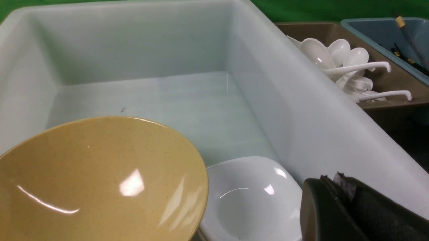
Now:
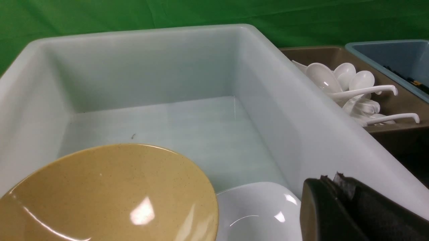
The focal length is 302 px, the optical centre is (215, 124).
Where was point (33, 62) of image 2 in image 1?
[17, 31]
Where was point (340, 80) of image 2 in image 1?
[334, 56]
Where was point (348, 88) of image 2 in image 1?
[341, 65]
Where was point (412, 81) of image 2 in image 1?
[406, 59]
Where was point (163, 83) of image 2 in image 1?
[153, 56]
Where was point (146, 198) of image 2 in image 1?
[136, 171]
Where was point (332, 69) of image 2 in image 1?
[327, 45]
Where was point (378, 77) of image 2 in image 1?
[372, 54]
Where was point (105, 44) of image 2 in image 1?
[93, 13]
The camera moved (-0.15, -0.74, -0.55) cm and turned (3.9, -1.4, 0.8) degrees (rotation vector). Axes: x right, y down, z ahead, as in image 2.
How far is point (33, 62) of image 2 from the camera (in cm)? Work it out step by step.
In image 1: (17, 31)
Lens distortion: small
Corrected for the turn = (17, 31) rotated by (-3.9, 1.4, -0.8) degrees = (30, 57)
Parallax in y = 57 − 62 = -5 px, too small to triangulate
Depth ≈ 47.6 cm
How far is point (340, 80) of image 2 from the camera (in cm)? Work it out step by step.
In image 1: (334, 56)
Lens distortion: small
Corrected for the turn = (334, 56) rotated by (-3.9, 1.4, -0.8) degrees = (340, 75)
Parallax in y = 75 − 80 = -5 px, too small to triangulate
Depth ≈ 57.4 cm
